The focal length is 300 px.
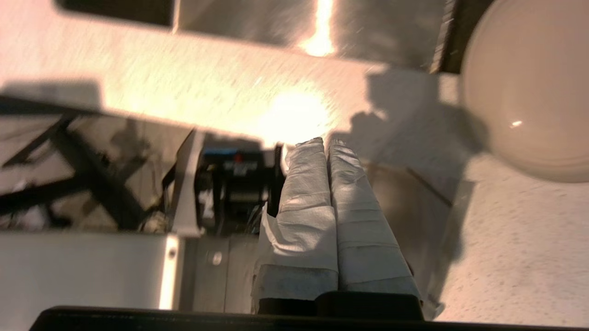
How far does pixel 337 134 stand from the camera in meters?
0.315

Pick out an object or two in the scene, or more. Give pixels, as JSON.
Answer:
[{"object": "plate", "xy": [529, 87]}]
